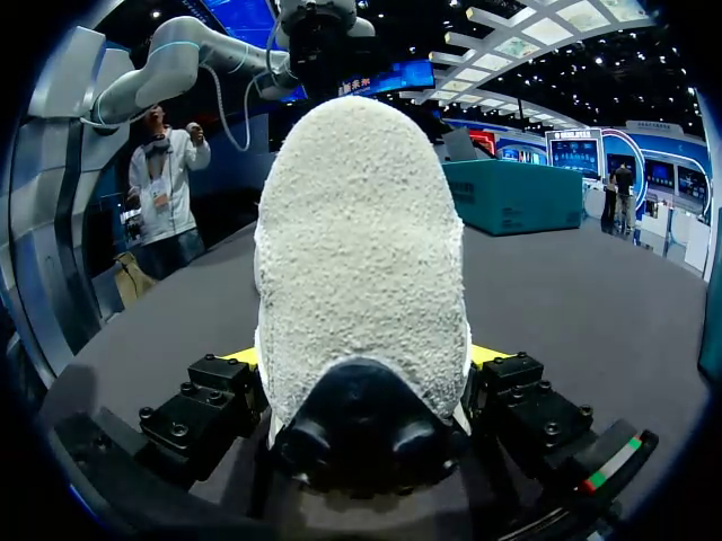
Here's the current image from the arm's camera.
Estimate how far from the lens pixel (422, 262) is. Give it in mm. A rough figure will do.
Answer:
About 66 mm.
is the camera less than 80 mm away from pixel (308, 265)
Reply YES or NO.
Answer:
YES.
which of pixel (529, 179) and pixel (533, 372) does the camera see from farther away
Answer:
It's pixel (529, 179).
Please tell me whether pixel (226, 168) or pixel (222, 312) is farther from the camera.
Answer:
Pixel (226, 168).
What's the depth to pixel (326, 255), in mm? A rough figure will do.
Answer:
The camera is 65 mm from pixel (326, 255).
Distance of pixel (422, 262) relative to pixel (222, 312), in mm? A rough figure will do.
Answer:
The distance is about 228 mm.
